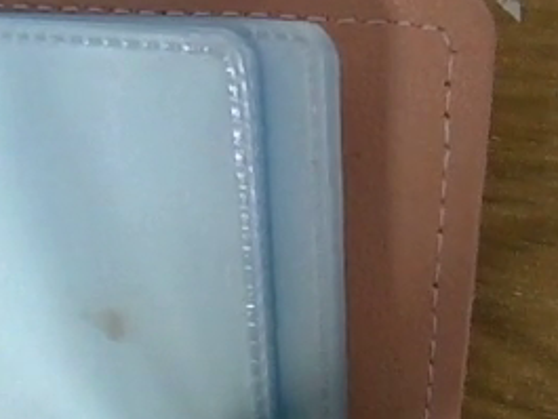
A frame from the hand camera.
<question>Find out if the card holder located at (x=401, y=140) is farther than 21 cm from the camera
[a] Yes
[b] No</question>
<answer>[b]</answer>
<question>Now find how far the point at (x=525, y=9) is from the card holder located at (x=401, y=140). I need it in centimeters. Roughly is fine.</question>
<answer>2 cm</answer>
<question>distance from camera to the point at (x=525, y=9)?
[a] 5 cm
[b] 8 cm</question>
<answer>[b]</answer>
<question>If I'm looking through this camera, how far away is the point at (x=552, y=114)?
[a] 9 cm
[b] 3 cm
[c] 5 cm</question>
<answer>[a]</answer>
